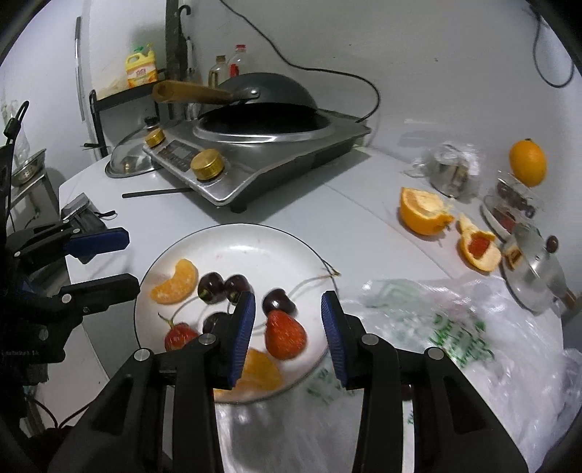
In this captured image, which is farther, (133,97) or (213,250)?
(133,97)

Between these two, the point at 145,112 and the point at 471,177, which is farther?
the point at 145,112

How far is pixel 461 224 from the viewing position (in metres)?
0.302

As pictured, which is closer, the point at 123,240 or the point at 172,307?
the point at 123,240

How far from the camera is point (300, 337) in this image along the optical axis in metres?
0.157

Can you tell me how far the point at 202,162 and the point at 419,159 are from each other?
465 mm

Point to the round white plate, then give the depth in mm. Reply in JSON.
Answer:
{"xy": [254, 236], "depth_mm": 248}

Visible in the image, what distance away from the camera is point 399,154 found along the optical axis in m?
0.516

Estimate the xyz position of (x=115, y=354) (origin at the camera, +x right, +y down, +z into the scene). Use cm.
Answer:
(-17.2, 11.7, 15.0)

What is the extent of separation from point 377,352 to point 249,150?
11.42 inches

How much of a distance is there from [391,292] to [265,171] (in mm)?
188

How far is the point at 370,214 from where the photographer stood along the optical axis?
0.330m

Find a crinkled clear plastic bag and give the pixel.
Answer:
[454,327]

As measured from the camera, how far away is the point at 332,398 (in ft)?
0.475

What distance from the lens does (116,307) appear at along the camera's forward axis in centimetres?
18.9

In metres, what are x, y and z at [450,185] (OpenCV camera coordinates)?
(0.351, -0.114, 0.382)

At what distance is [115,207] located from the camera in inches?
12.73

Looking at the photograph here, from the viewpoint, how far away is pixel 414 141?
18.50 inches

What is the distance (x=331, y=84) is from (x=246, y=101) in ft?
0.954
